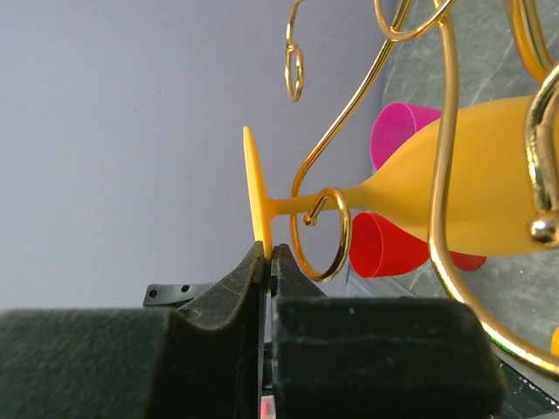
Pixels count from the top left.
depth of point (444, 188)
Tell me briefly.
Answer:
Estimated at 8.4 cm.
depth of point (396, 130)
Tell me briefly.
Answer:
Estimated at 40.5 cm.
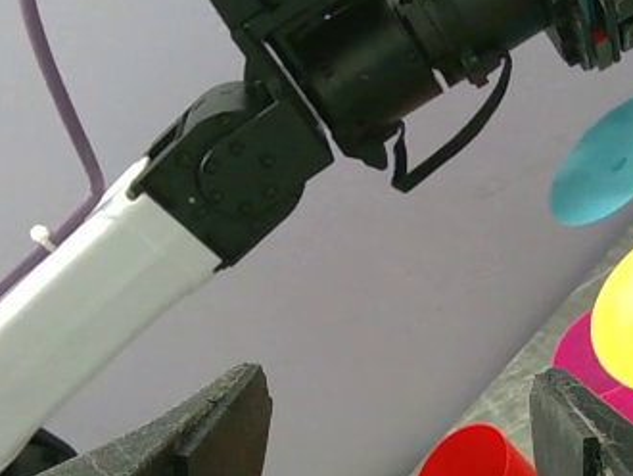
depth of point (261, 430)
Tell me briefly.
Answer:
Estimated at 14.6 cm.
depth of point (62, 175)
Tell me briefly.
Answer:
Estimated at 69.3 cm.
